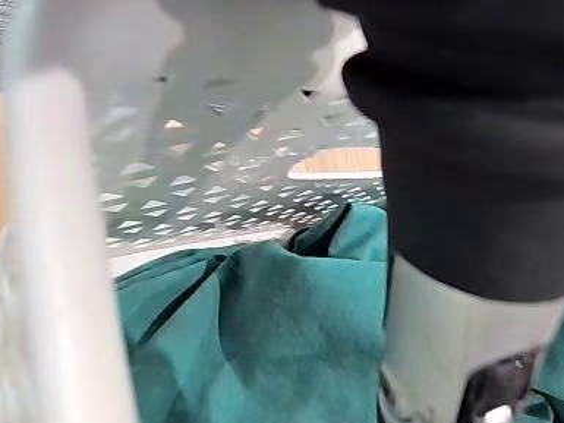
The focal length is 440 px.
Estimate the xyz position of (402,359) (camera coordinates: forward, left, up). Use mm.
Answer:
(77, -21, -25)

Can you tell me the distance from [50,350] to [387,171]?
4.7 cm

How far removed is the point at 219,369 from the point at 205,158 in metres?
0.073

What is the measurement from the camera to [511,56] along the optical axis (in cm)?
4.1

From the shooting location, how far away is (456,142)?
0.048 metres

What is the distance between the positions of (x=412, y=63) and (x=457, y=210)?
0.77 inches

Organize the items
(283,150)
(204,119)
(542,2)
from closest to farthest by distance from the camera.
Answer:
1. (542,2)
2. (204,119)
3. (283,150)

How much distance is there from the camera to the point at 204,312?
0.527ft

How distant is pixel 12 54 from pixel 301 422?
12.4cm

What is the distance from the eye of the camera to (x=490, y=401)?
0.074 m

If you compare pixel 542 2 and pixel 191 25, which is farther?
pixel 191 25

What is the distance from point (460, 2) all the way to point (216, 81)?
2.05 inches

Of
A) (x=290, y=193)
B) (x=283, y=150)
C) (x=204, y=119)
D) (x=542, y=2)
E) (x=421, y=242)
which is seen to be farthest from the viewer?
(x=290, y=193)

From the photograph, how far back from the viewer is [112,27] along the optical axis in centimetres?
6.3

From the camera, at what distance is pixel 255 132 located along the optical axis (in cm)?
11.2

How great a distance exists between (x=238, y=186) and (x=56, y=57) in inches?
3.64

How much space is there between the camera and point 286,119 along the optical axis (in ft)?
0.353

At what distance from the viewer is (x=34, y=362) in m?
0.055

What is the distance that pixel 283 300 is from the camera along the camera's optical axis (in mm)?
163

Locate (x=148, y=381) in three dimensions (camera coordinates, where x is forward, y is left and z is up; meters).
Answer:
(0.146, 0.042, -0.053)

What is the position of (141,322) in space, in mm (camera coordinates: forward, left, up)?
(164, 50, -39)

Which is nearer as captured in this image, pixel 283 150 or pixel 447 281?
pixel 447 281

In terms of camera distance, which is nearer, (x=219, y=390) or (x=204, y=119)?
(x=204, y=119)
